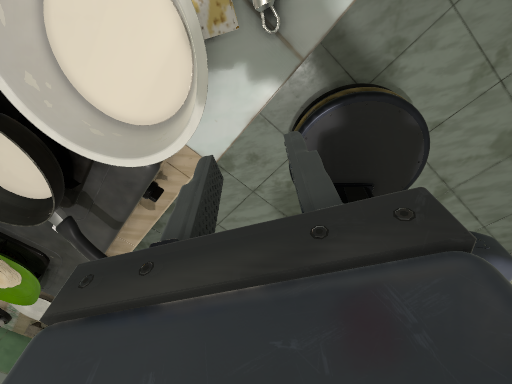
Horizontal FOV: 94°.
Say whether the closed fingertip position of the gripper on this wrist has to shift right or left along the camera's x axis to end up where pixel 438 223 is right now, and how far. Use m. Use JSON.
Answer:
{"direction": "right", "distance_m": 0.044}

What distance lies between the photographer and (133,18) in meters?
0.255

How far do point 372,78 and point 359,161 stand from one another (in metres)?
0.388

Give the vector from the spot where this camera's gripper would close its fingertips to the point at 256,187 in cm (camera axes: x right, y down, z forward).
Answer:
(0.6, -0.6, 132.2)

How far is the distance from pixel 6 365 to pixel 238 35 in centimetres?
207.1

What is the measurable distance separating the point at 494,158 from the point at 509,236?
2.086ft

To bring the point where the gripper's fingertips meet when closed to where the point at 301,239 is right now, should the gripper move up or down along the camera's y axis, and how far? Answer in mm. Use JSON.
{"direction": "down", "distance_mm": 35}

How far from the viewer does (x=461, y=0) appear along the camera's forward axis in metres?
0.891

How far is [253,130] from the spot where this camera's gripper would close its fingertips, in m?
1.155

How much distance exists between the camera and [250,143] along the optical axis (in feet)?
4.306

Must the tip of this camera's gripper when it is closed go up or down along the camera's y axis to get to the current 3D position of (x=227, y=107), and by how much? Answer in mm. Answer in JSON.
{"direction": "up", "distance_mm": 96}

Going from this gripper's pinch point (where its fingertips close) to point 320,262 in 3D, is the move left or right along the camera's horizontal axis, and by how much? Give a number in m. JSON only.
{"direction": "right", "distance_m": 0.018}

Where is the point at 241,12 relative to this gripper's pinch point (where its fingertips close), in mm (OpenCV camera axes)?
(-14, -181, 114)

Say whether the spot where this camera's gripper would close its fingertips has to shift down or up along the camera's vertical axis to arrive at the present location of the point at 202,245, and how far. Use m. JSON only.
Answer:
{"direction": "down", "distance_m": 0.038}

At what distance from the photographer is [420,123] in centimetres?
91.5

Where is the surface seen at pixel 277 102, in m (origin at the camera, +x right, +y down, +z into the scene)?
(0.106, -0.442, 1.172)

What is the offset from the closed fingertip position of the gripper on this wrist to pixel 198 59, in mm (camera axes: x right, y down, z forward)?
(-51, -101, 66)

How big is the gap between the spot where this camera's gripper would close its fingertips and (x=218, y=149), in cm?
22.7

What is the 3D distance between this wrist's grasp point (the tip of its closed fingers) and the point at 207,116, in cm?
21.7

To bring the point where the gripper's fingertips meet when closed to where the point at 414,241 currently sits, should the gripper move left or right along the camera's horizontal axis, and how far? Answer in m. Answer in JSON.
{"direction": "right", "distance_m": 0.037}
